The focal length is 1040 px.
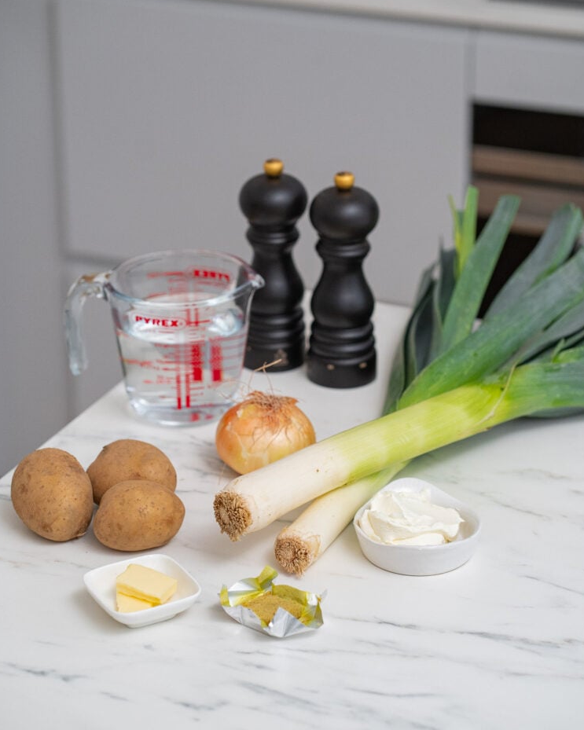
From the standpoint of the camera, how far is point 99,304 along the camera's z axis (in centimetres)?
250

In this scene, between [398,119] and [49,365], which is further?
[49,365]

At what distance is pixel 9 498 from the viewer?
3.38 ft

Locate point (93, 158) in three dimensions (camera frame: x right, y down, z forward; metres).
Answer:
(-0.47, -0.49, 2.46)

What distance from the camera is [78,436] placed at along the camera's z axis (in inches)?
45.7

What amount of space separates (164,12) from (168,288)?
1.23 metres

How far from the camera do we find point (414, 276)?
7.60ft

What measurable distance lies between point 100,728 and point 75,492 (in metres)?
0.25

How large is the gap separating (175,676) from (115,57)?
6.05 feet

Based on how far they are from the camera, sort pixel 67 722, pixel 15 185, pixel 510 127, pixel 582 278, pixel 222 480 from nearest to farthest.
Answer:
pixel 67 722, pixel 222 480, pixel 582 278, pixel 510 127, pixel 15 185

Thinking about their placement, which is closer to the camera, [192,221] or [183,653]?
[183,653]

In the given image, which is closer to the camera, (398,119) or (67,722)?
(67,722)

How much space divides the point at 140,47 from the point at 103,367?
78cm

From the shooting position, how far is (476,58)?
2094 mm

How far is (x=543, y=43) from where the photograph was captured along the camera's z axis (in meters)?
2.04

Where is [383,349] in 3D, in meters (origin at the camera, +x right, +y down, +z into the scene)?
(0.12, -0.02, 1.39)

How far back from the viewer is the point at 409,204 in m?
2.26

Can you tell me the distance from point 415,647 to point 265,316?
56 centimetres

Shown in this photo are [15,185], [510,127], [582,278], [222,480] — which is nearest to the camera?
[222,480]

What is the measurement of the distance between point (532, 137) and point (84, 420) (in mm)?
1316

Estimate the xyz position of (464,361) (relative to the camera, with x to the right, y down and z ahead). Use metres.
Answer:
(0.19, 0.00, 1.16)

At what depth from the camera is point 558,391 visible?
1.14m

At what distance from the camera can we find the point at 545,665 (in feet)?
2.69
